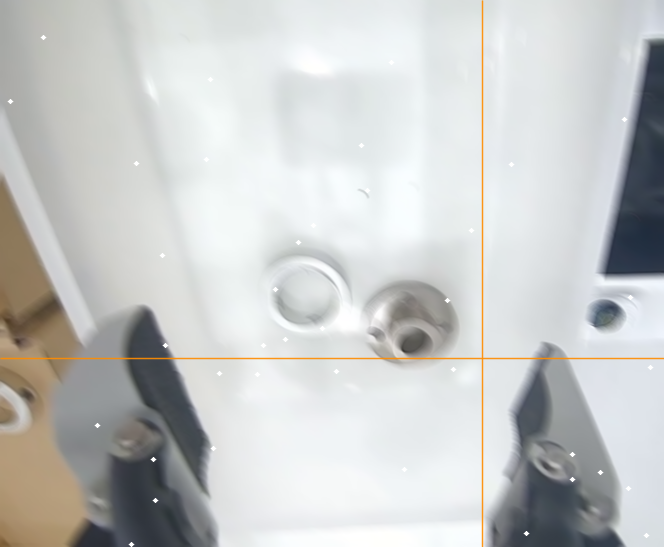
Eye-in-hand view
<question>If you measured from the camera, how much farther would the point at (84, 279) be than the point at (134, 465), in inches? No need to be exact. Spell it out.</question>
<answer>Seven inches</answer>
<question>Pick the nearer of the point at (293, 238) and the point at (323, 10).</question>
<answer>The point at (323, 10)</answer>
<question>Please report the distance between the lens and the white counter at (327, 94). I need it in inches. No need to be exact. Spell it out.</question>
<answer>Eight inches</answer>
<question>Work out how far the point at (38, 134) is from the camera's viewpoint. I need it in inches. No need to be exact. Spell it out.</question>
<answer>Nine inches</answer>
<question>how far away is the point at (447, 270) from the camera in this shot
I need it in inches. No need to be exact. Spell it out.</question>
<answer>Ten inches</answer>
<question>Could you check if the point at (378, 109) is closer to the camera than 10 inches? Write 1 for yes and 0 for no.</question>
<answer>1</answer>
